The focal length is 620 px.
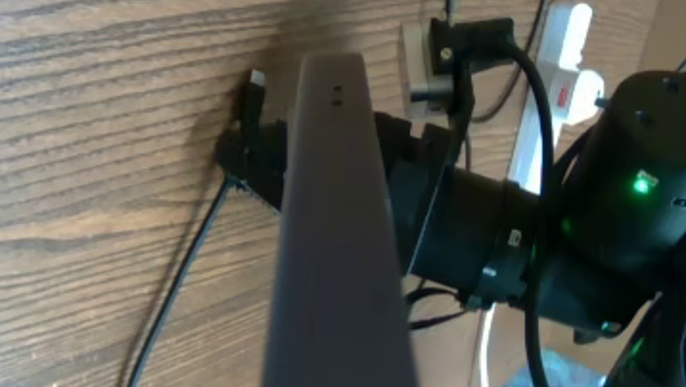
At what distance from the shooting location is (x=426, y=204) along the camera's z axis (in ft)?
0.863

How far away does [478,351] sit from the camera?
0.772 meters

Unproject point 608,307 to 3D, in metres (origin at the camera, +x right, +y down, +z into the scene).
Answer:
(0.120, 0.052, 0.276)

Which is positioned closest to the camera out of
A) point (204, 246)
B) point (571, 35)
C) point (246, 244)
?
point (204, 246)

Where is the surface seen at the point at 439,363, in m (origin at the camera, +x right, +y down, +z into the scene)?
(0.108, 0.190, 0.682)

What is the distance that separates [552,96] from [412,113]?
0.327 metres

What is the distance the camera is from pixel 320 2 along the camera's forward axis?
35.5cm

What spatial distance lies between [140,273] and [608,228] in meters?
0.218

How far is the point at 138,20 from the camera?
0.268 m

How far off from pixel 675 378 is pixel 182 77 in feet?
0.825

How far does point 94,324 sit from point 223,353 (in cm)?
10.2

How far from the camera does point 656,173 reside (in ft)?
0.734

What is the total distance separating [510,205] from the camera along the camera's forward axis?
0.933 feet

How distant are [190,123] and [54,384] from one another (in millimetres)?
140

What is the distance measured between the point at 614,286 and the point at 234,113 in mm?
202

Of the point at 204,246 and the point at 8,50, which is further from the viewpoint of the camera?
the point at 204,246

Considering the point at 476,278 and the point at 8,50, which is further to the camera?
the point at 476,278

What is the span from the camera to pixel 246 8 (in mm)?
313

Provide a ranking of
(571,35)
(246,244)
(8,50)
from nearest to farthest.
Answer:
(8,50) < (246,244) < (571,35)

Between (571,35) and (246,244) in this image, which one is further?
(571,35)

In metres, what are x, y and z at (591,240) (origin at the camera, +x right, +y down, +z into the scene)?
(0.103, 0.020, 0.257)

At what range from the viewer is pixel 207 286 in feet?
1.148

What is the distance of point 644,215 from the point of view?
236 millimetres
